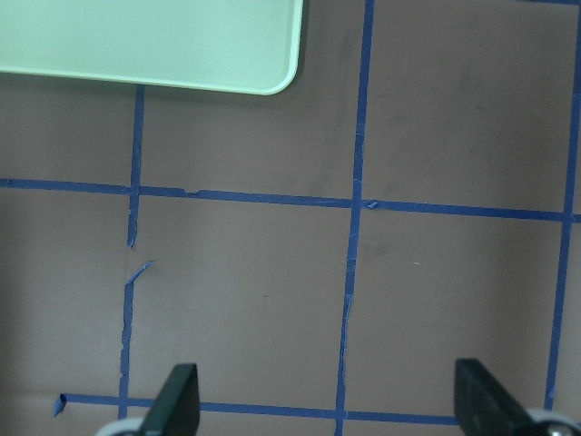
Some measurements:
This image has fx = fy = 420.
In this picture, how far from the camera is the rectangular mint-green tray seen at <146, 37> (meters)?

0.452 m

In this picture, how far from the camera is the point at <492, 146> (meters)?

0.463 m

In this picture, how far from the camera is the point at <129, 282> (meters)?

0.465 m

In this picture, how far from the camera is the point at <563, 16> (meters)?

0.457 m

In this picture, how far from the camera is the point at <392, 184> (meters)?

0.464 m

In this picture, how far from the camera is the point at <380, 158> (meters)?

0.463 m

